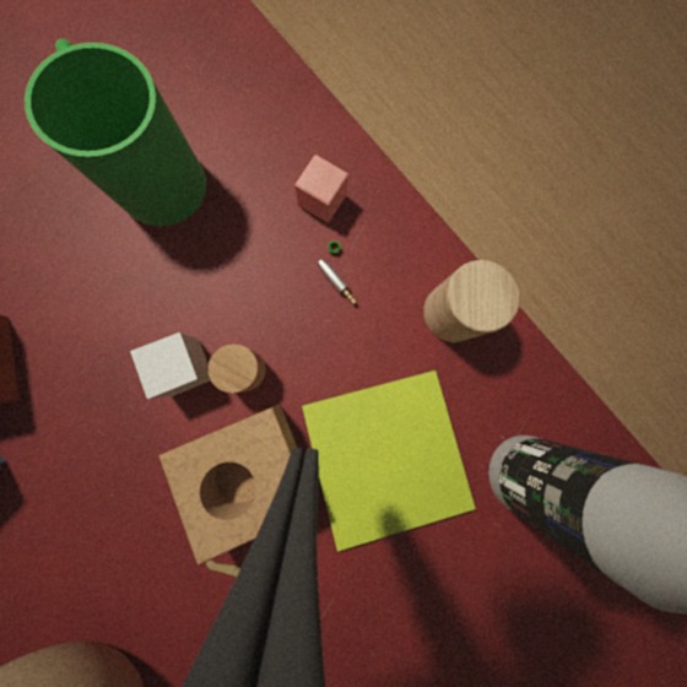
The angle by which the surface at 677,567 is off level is 62 degrees.
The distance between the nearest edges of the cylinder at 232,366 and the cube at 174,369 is 0.3 inches.
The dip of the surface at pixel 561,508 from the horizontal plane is 90 degrees.
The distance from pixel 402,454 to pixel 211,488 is 5.4 inches.
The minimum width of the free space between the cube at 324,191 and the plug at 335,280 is 1.3 inches.
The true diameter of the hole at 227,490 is 1.4 inches.
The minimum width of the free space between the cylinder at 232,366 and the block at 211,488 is 0.7 inches.
